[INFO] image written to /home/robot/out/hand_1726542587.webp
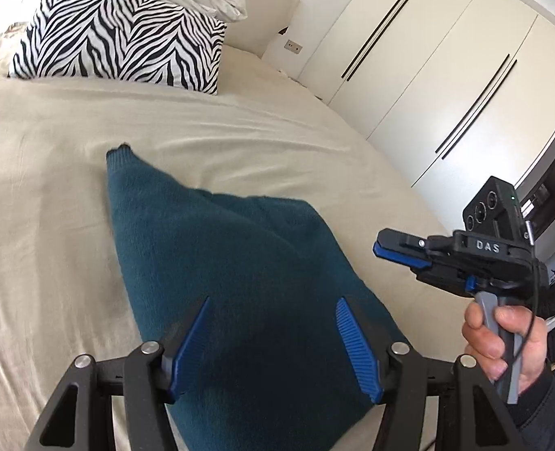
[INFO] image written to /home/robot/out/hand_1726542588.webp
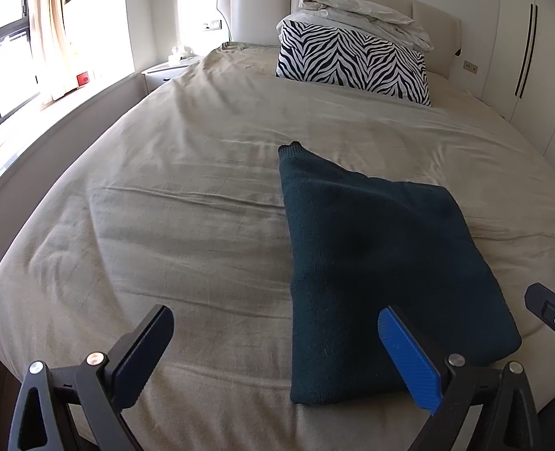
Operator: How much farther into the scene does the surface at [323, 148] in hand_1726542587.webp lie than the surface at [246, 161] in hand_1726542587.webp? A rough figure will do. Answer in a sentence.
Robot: The surface at [323, 148] in hand_1726542587.webp sits 0.25 metres further back.
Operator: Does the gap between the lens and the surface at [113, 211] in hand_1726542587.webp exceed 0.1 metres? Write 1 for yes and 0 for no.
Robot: 1
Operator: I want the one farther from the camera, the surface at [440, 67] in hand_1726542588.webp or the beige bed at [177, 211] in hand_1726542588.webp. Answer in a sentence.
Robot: The surface at [440, 67] in hand_1726542588.webp is deeper.
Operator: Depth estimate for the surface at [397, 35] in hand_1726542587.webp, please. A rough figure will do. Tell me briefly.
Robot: Close to 1.29 metres.
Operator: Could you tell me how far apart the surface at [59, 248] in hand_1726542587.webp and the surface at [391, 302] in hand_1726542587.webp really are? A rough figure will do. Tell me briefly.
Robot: 0.42 metres or so.
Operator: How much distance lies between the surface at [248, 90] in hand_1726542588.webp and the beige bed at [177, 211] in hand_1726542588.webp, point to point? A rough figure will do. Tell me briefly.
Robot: Just about 0.53 metres.
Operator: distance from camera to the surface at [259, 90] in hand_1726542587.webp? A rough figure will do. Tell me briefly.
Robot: Roughly 0.76 metres.
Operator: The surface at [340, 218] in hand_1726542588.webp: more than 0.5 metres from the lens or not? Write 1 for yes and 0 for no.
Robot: 0
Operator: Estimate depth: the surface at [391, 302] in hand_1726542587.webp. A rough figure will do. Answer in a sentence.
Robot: The camera is 0.34 metres from the surface at [391, 302] in hand_1726542587.webp.
